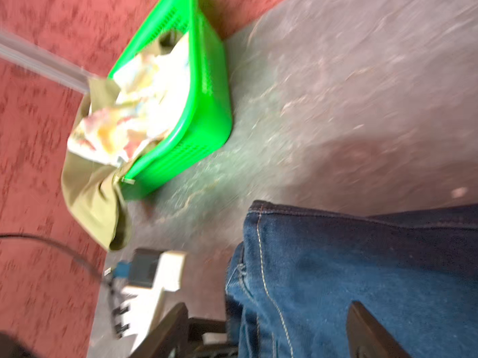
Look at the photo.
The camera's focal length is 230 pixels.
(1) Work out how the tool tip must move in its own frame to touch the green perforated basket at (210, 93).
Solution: Left by 6.5 cm, up by 5.4 cm, forward by 25.5 cm
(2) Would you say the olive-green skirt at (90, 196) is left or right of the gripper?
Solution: Left
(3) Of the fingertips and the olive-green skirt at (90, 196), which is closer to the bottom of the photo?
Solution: The fingertips
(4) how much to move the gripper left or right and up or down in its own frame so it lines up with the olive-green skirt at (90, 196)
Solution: Left by 26.6 cm, down by 8.6 cm
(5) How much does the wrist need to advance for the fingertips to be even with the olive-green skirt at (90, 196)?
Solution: Roughly 25.2 cm
